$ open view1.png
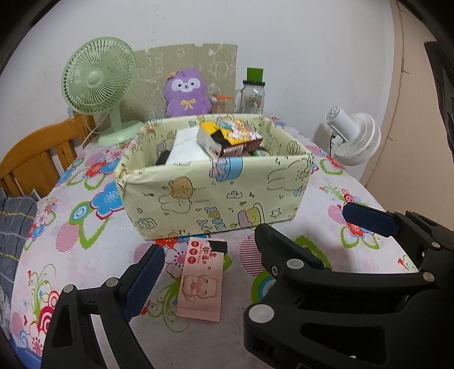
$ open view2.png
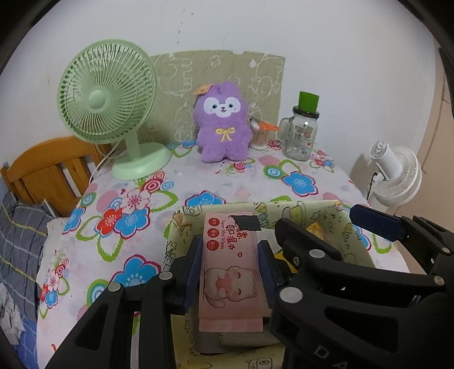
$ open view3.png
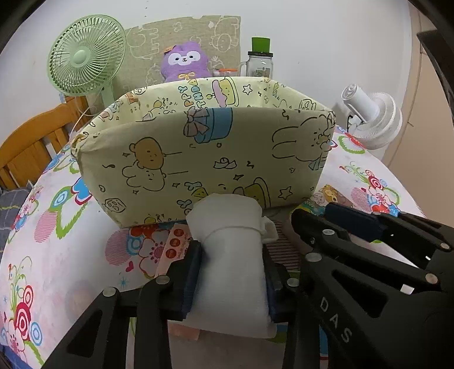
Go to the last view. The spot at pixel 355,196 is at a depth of 18.3 centimetres.
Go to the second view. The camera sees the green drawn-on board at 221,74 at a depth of 39.6 centimetres.
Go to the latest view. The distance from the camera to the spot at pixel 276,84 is 19.2 centimetres.
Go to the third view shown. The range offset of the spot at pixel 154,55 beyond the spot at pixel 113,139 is 35.5 centimetres.
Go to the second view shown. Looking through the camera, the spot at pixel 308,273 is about 6.2 centimetres away.
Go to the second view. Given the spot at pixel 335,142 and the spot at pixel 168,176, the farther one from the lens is the spot at pixel 335,142.
